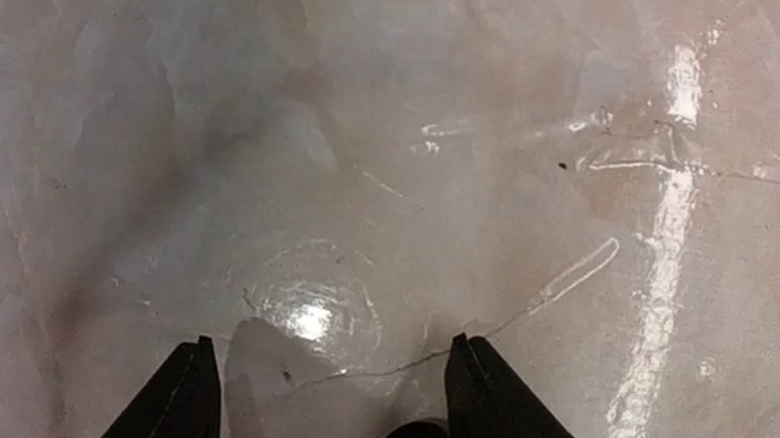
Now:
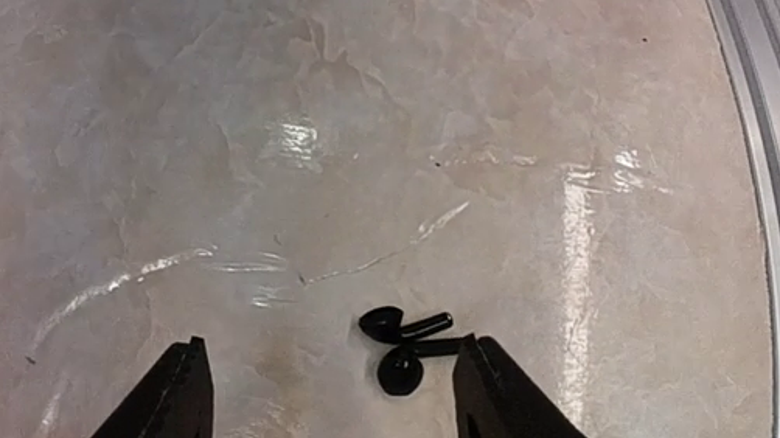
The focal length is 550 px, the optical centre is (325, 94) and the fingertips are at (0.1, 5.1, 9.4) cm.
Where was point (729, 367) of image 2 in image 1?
out of view
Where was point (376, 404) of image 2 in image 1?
out of view
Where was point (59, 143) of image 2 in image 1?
out of view
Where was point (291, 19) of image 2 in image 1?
out of view
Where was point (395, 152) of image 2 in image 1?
[482, 133]
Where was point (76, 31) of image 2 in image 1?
out of view
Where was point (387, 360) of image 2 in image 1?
out of view
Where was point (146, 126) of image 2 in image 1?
[58, 68]
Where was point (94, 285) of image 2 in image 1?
out of view
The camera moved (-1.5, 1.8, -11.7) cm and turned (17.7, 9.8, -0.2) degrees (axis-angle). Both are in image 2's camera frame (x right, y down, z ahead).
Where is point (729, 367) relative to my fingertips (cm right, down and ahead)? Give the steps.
In image 1: out of view, so can't triangulate
Estimated depth ≈ 15.6 cm
Right of the camera ≈ 15.9 cm
Down from the camera ≈ 10.8 cm
From the fingertips = (right, down, depth) − fingertips = (15.9, 10.8, 15.6) − (0.1, 5.1, 9.4) = (15.8, 5.7, 6.2) cm
Between the fingers? no
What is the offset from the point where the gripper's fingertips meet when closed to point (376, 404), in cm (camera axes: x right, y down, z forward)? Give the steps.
In image 1: out of view, so can't triangulate
Estimated depth ≈ 16.7 cm
Right of the camera ≈ 1.8 cm
Down from the camera ≈ 10.6 cm
From the fingertips = (right, down, depth) − fingertips = (1.8, 10.6, 16.7) − (0.1, 5.1, 9.4) = (1.7, 5.5, 7.3) cm
Between the fingers? no
